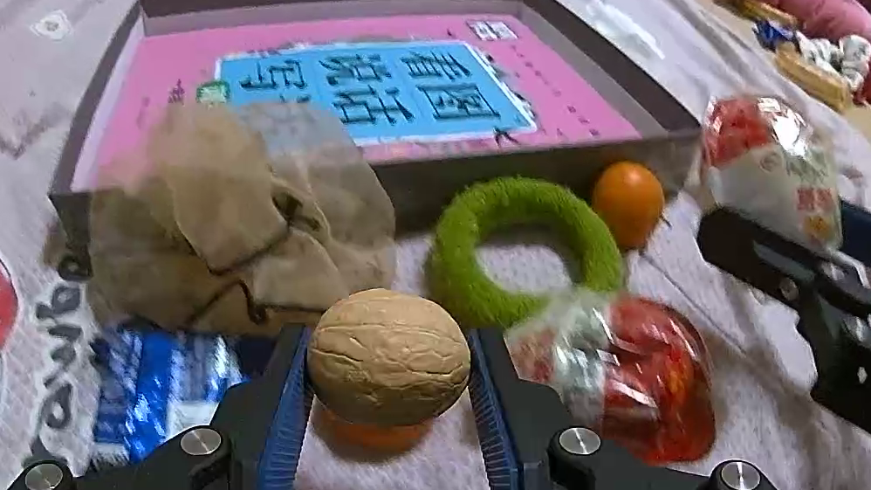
the tan walnut is the destination; in depth from the camera, the shallow grey box located at (x=536, y=172) goes closer
Toward the shallow grey box located at (x=536, y=172), the blue snack packet must move in the image in this vertical direction: up.
The photo shows the shallow grey box located at (x=536, y=172), relative to the blue snack packet, on the right.
Which way the tan walnut moves to reach the shallow grey box located at (x=536, y=172), left or right in the image: right.
Pushing the shallow grey box located at (x=536, y=172) to the blue snack packet moves it, in depth from the camera, closer
For the tan walnut versus the shallow grey box located at (x=536, y=172) in the camera frame, the vertical direction is down.
